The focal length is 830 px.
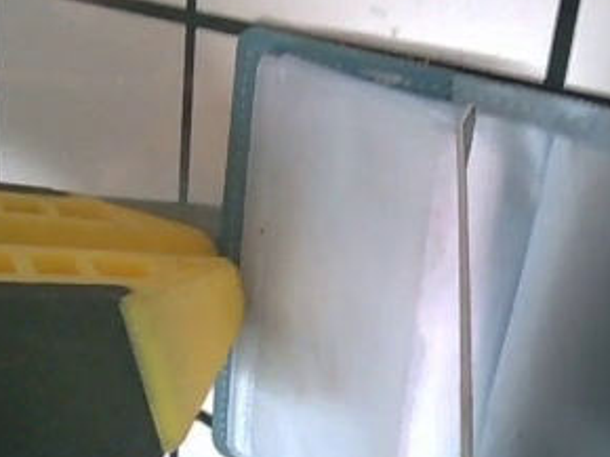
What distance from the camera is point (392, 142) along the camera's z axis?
0.155 metres

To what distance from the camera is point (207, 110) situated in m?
0.208

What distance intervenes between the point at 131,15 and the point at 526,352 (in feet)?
0.460

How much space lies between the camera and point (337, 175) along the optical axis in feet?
0.548

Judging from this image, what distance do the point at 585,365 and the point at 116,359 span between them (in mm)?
83

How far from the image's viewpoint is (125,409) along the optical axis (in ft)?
0.518

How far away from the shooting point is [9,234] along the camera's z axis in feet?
0.587

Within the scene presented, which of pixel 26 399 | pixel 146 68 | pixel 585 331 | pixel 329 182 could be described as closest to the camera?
pixel 585 331

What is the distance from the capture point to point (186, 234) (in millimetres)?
194

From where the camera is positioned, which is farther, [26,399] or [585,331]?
[26,399]

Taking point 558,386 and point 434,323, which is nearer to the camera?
point 558,386

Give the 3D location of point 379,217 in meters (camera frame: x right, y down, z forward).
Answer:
(0.014, -0.002, 0.158)

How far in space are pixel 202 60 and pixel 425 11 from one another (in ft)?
0.223

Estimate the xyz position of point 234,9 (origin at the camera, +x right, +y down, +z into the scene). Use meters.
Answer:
(-0.015, -0.048, 0.196)

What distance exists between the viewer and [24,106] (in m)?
0.272

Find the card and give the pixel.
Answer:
[465,327]

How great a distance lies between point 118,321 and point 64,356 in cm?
1.1

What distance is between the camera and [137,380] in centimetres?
15.8
